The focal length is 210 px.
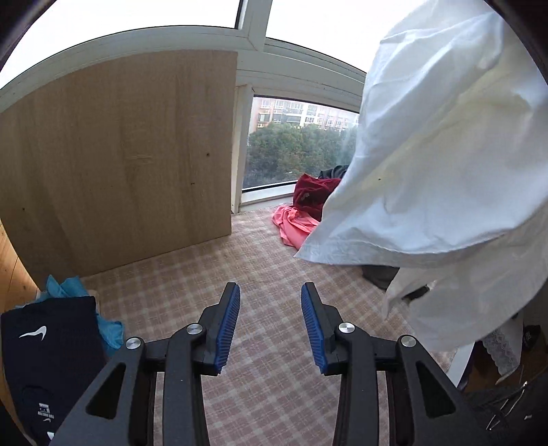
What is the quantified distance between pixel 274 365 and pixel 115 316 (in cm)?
28.6

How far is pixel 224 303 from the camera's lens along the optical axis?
9.3 cm

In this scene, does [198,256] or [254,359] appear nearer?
[254,359]

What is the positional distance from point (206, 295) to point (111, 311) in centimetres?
19.0

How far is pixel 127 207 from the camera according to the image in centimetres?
30.5

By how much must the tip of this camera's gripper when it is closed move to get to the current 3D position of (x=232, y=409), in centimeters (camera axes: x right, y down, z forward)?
(-5.7, 21.8, 8.7)

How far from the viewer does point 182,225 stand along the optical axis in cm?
38.9

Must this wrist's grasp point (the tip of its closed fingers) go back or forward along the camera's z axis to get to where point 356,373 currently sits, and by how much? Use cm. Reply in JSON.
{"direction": "back", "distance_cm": 7.9}

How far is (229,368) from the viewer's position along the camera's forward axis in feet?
0.868

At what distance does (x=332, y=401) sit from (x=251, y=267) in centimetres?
29.4

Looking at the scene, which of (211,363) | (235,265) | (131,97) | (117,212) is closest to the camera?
(211,363)

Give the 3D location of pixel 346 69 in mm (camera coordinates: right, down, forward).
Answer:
(185, -406, 390)

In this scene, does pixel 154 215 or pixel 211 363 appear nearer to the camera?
pixel 211 363

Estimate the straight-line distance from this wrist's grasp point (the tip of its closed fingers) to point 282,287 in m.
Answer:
0.272

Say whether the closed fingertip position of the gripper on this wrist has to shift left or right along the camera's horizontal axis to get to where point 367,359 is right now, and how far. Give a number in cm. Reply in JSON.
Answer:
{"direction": "right", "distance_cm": 3.2}

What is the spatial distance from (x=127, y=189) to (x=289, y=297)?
0.348 metres

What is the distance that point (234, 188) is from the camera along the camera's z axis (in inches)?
19.11

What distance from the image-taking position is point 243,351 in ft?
0.952

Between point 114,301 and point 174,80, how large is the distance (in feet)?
1.267

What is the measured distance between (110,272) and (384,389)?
558 mm

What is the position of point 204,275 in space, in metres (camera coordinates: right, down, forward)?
(-0.129, 0.083, 0.380)

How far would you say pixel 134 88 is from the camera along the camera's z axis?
0.199m

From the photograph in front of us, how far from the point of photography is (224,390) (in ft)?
0.780

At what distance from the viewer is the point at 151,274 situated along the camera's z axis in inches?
13.95

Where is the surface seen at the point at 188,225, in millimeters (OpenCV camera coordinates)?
(-168, -12, 399)

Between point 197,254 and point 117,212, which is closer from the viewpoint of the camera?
point 117,212

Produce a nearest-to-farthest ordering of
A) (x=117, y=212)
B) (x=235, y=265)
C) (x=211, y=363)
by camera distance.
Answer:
(x=211, y=363) < (x=117, y=212) < (x=235, y=265)
